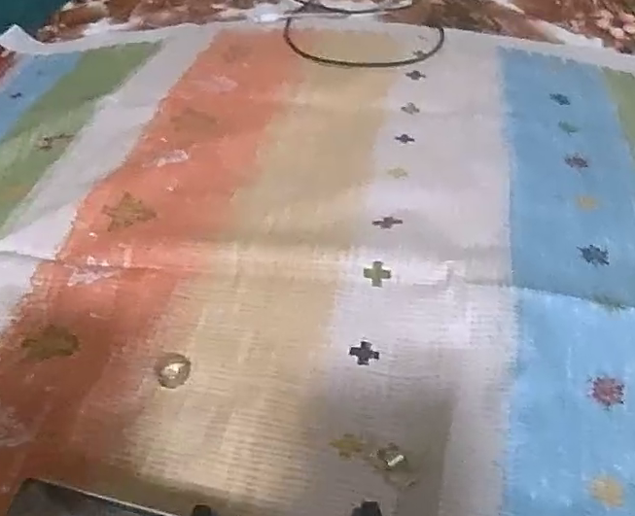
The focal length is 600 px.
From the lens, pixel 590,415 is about 0.29 m away.
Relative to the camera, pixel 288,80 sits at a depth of 0.59 m.
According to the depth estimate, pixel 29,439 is 0.29 m from the camera.
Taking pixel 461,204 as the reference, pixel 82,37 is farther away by 0.35 m.
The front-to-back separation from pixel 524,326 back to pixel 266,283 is 0.05 m.
